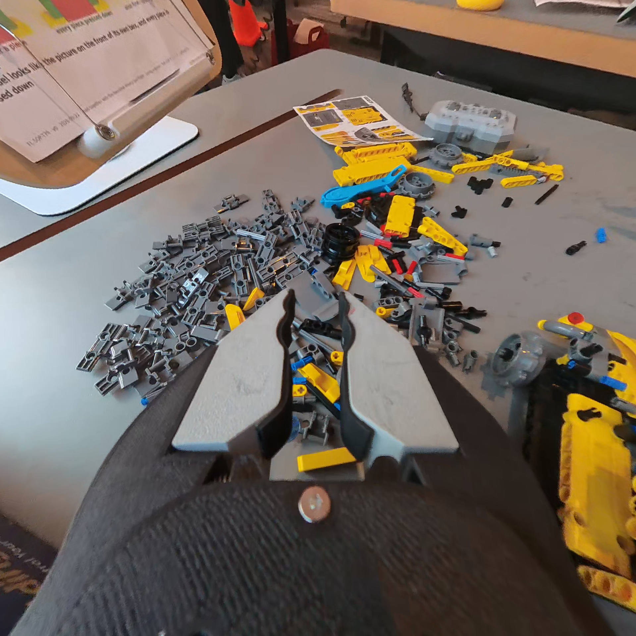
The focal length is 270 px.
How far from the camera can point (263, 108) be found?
41.7cm

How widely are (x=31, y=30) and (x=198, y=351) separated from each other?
0.266 m

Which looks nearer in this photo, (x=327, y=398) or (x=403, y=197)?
(x=327, y=398)

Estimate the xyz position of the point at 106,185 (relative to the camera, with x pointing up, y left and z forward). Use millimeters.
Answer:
(150, 239, 301)

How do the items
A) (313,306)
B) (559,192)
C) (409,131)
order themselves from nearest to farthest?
(313,306), (559,192), (409,131)

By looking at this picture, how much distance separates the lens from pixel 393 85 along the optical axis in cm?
46.3

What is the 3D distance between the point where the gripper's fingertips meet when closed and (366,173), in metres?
0.208

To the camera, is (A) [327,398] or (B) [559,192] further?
(B) [559,192]

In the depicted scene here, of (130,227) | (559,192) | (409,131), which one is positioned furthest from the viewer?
(409,131)

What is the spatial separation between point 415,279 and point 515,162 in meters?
0.220

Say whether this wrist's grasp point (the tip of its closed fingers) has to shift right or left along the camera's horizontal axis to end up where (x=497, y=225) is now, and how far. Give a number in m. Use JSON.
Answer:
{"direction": "right", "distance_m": 0.184}

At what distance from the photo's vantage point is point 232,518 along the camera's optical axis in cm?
4.8

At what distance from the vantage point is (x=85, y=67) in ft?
0.724

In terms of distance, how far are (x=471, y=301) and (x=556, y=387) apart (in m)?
0.084

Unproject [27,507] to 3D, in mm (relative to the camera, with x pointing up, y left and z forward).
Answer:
(-105, 161, 148)

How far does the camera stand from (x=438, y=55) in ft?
1.578

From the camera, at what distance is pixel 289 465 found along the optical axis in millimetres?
160

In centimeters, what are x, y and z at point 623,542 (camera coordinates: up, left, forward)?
(-9.3, -12.7, 11.1)

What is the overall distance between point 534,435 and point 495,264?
15.8 centimetres

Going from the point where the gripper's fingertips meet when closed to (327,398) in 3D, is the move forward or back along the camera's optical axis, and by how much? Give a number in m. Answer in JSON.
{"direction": "forward", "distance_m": 0.023}

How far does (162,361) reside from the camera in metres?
0.182

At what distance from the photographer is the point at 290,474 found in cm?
15.7

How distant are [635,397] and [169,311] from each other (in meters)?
0.285

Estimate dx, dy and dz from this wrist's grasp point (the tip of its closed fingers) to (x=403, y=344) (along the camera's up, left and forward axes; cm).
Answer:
(-2.4, -3.1, -5.7)

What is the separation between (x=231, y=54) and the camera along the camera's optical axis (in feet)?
6.040

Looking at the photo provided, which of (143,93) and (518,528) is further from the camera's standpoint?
(143,93)

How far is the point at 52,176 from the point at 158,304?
12.2cm
